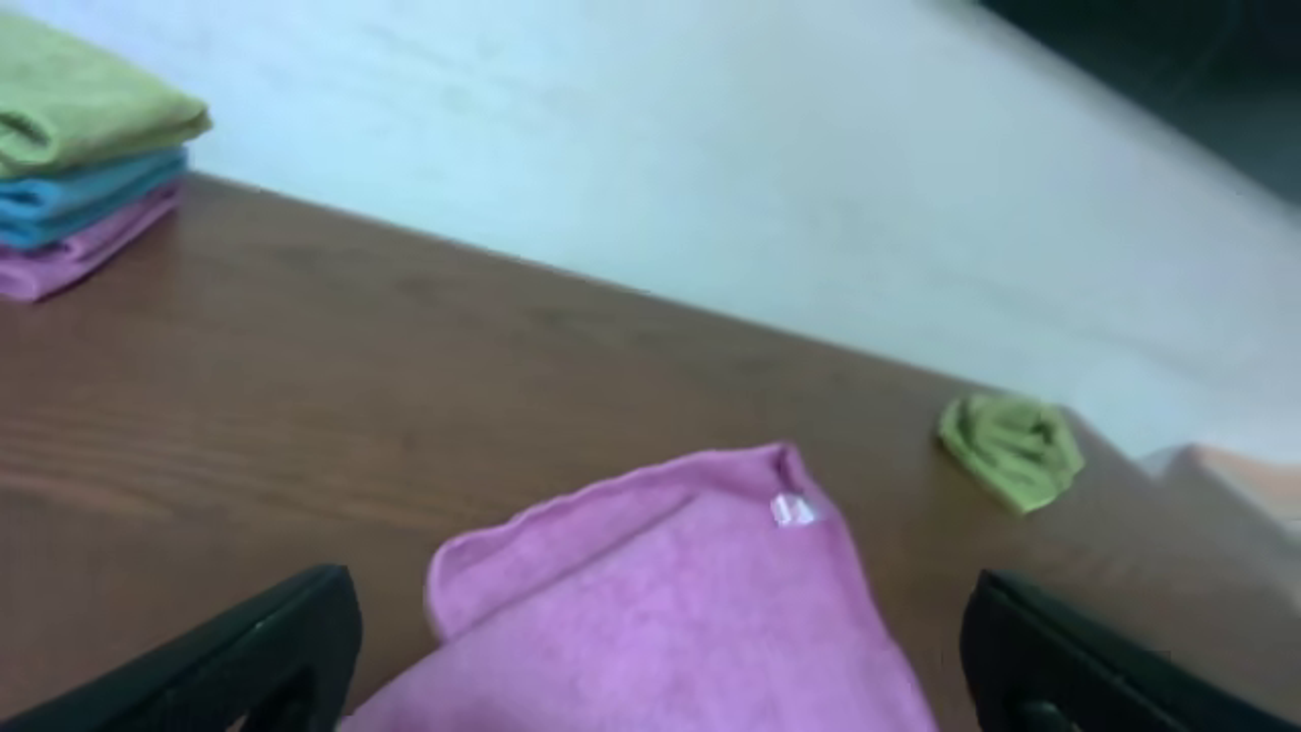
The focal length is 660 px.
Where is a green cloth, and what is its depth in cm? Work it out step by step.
Pixel: (1005, 434)
Edges: (968, 397), (1064, 488)
Size in pixels = √((1064 − 968)² + (488 − 397)²) = 132 px
Real size ≈ 13.7 cm
Depth = focal length × real size / size in pixels = 660 × 13.7 / 132 = 68.5 cm
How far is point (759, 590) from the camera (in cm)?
39.8
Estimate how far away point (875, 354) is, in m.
0.85
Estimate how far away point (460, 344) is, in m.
0.48
